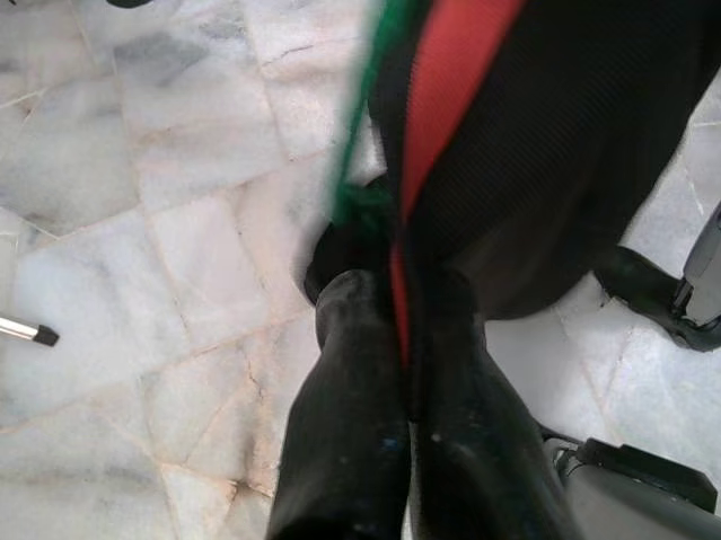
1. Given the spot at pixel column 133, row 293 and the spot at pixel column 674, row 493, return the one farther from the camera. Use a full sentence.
Comparing the spot at pixel column 133, row 293 with the spot at pixel column 674, row 493, the object at greater depth is the spot at pixel column 133, row 293.
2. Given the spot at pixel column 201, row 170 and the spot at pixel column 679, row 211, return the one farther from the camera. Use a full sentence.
Comparing the spot at pixel column 201, row 170 with the spot at pixel column 679, row 211, the object at greater depth is the spot at pixel column 201, row 170.
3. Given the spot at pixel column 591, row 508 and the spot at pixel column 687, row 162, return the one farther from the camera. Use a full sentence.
Comparing the spot at pixel column 591, row 508 with the spot at pixel column 687, row 162, the object at greater depth is the spot at pixel column 687, row 162.
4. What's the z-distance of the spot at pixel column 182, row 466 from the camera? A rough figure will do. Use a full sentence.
Along the camera's viewing axis, the spot at pixel column 182, row 466 is 27 in out.
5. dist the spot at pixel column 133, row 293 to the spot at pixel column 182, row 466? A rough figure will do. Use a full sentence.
The real-world distance between the spot at pixel column 133, row 293 and the spot at pixel column 182, row 466 is approximately 11 in.
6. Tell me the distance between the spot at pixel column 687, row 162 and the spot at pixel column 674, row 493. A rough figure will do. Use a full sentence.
The spot at pixel column 687, row 162 and the spot at pixel column 674, row 493 sit about 22 in from each other.
